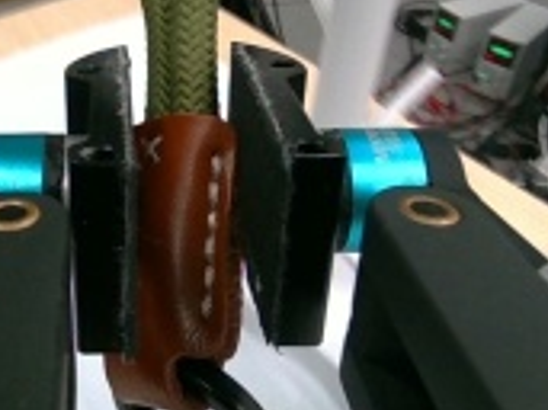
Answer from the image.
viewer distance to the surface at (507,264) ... 7 centimetres
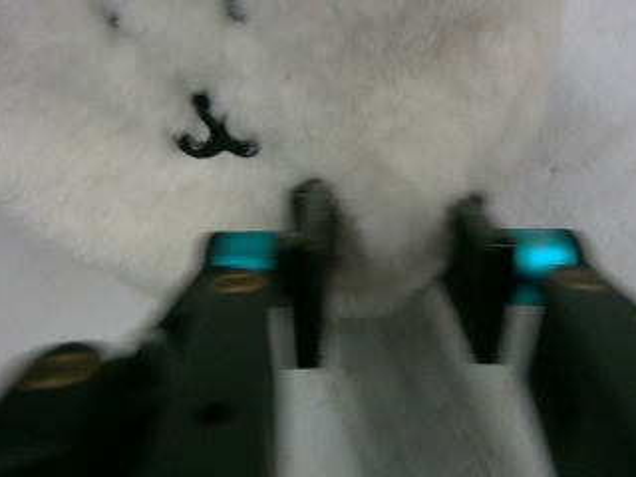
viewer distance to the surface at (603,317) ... 6 centimetres
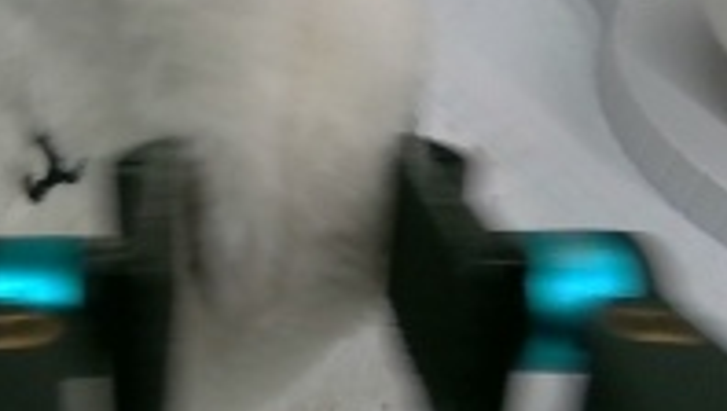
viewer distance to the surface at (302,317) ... 11 centimetres
